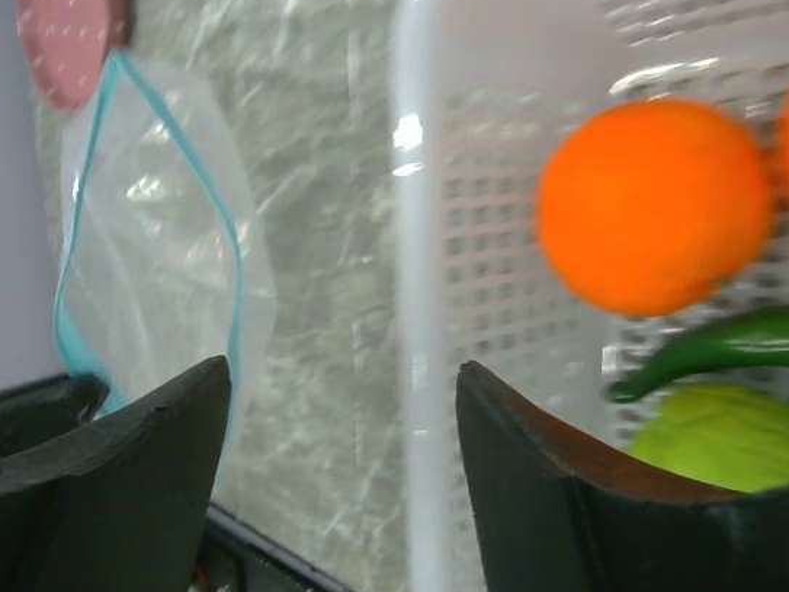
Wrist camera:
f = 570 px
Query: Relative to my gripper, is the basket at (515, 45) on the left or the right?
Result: right
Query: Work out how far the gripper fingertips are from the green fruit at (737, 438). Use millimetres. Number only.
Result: 137
